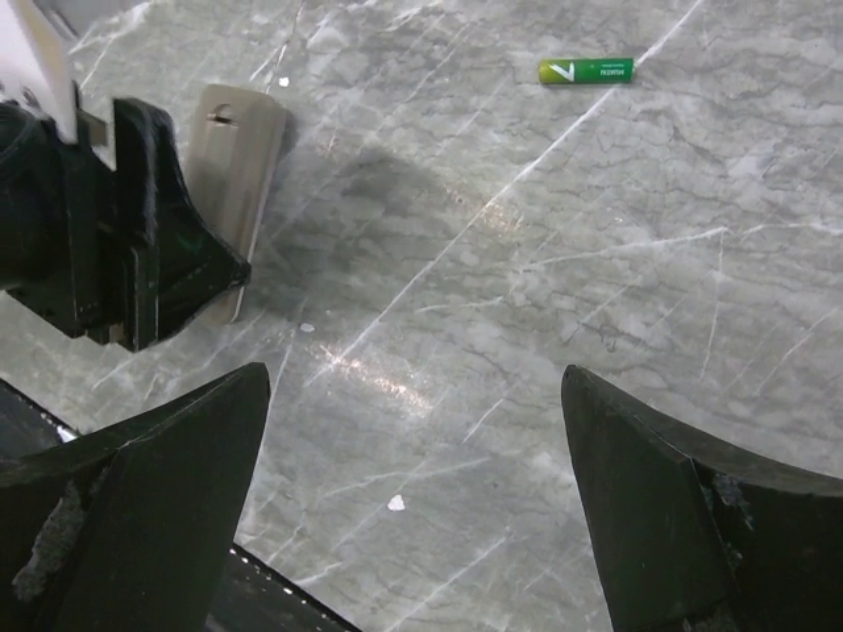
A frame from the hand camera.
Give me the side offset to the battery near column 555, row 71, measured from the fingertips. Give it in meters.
Right 0.064 m
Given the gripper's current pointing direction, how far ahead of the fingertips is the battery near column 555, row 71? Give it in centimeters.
16.7 cm
